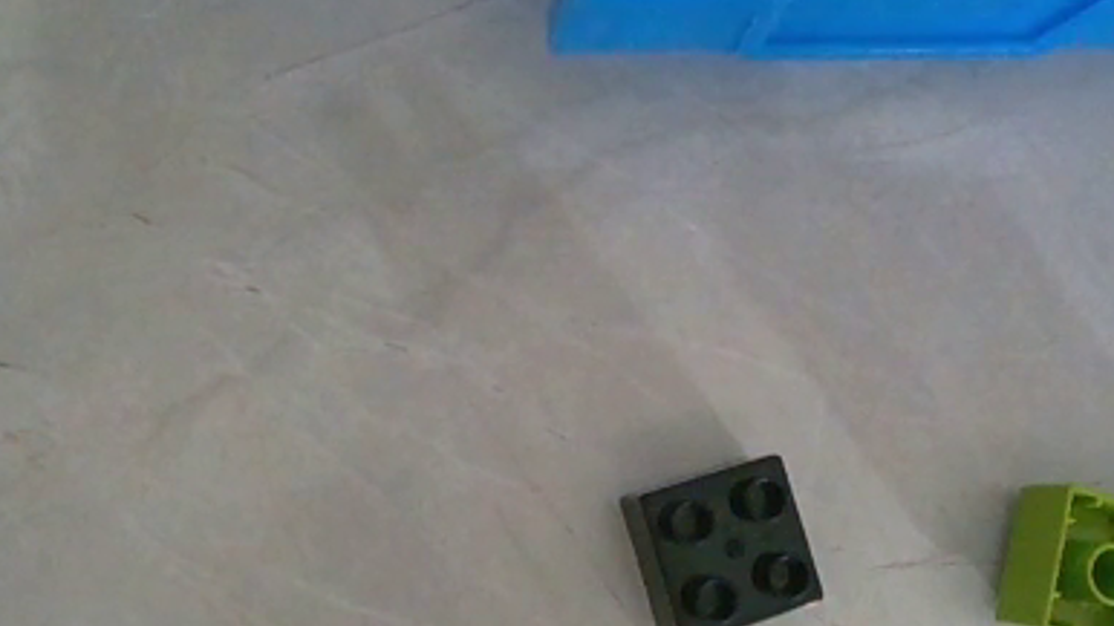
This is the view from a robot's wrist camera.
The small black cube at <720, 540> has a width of 3.3 centimetres.
